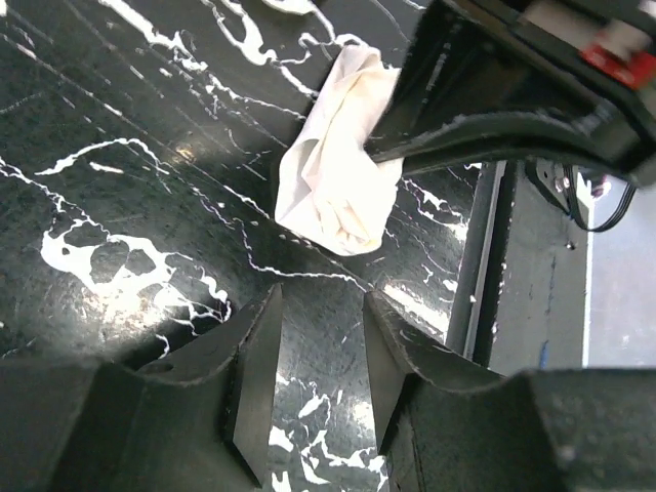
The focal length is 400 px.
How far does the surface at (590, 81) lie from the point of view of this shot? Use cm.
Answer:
11.2
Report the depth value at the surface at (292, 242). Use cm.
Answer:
19.2
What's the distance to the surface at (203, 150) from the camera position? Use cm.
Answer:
17.4
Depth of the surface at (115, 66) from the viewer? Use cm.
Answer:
15.9
